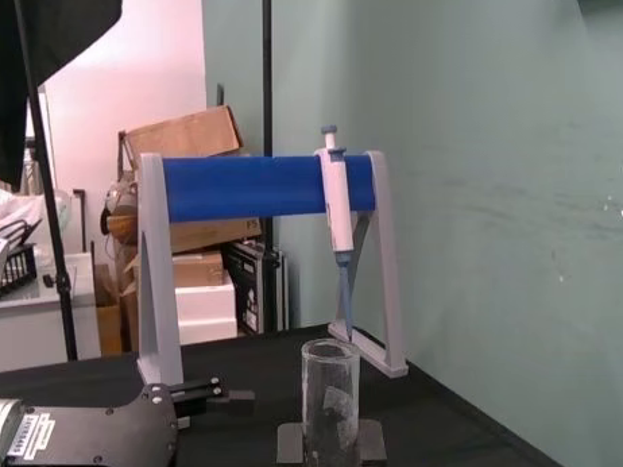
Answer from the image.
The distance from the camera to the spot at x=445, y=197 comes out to 105 centimeters.
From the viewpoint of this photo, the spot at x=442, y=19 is 101 centimeters away.
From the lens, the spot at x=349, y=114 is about 136 centimeters away.
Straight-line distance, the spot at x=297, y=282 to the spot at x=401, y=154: 73 centimeters.
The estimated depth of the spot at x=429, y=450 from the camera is 51 centimeters.
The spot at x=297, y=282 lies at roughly 177 centimeters from the camera.
